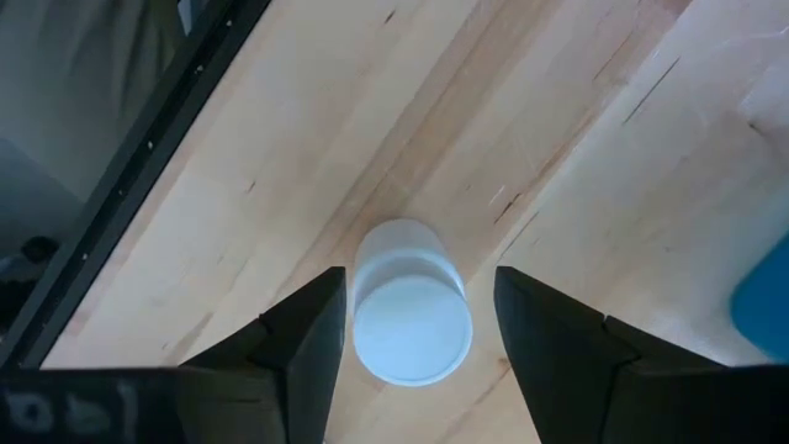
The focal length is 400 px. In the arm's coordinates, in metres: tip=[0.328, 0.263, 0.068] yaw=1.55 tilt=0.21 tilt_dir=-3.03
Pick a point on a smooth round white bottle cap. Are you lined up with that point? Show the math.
Smooth round white bottle cap: at (411, 323)
Where the gripper would land: (430, 286)
Offset right in the picture ≈ -0.005 m
Offset up in the picture ≈ -0.009 m
Picture right, in the arm's axes = (cos(yaw), sin(yaw)) = (cos(1.55), sin(1.55)) = (0.021, 1.000)
Picture up, in the arm's axes = (-sin(yaw), cos(yaw)) = (-1.000, 0.021)
Move = offset right × picture right + offset up × picture up = -0.005 × (0.021, 1.000) + (-0.009) × (-1.000, 0.021) = (0.009, -0.005) m
Goal = tip + move = (0.328, 0.263) + (0.009, -0.005) = (0.337, 0.258) m
Length of the move = √(0.009² + (-0.005)²) = 0.010 m
Lined up (within 0.02 m)? 0.010 < 0.02, so yes
